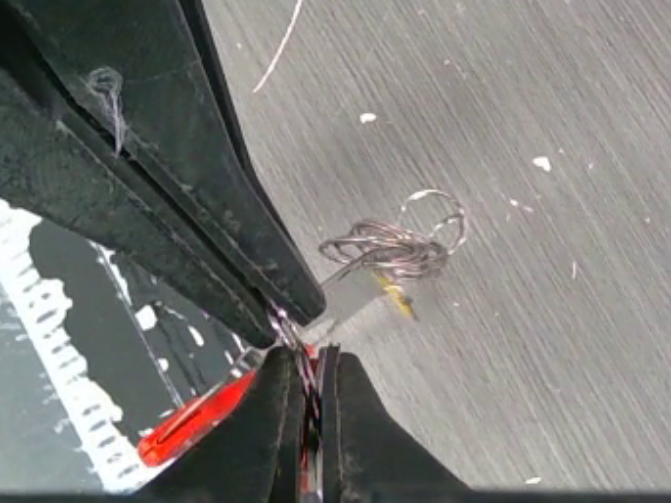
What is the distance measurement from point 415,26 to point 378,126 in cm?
6.4

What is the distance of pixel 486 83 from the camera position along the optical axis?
0.458m

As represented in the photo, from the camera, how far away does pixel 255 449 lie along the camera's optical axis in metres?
0.091

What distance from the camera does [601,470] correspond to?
437 millimetres

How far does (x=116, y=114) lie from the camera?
0.094 metres

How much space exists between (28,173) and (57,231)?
41.1 centimetres

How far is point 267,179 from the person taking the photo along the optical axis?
1.542ft

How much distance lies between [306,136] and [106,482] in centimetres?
24.6

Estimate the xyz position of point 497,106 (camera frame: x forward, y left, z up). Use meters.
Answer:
(0.457, -0.096, 0.085)

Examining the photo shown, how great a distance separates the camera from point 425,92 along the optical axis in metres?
0.462

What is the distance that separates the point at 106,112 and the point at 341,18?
39.8 centimetres

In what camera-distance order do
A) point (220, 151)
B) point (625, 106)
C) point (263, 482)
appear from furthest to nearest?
point (625, 106), point (220, 151), point (263, 482)

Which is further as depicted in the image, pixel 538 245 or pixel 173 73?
pixel 538 245

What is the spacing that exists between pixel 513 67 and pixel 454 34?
4.0cm

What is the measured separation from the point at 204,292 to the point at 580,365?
0.363 metres

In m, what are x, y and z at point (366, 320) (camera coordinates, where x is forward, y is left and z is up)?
(0.456, -0.018, -0.041)

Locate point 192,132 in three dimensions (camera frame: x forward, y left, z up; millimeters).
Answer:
(102, 19, 16)

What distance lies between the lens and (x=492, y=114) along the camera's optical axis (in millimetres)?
457

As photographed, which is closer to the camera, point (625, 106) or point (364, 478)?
point (364, 478)

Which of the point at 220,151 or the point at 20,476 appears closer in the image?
the point at 220,151

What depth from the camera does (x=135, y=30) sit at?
89 mm

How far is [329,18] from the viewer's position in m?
0.472

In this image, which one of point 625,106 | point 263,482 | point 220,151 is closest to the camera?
point 263,482
